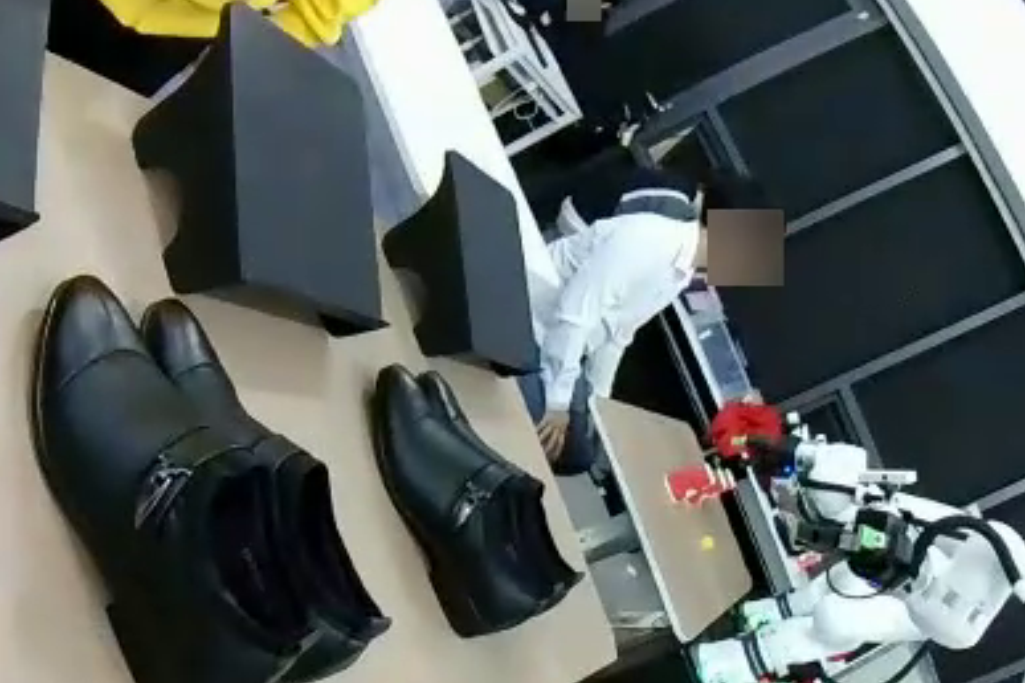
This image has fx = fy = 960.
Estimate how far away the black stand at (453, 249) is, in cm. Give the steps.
Real span ≈ 21.5 cm
Edges: (442, 180), (471, 360)
Span in pixels = √((471 - 442)² + (360 - 180)²) = 182 px
Distance from the camera = focal length · real span / span in pixels = 960 · 21.5 / 182 = 113.4 cm
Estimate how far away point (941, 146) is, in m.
4.242
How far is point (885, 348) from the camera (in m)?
4.429
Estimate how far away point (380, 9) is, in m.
1.537
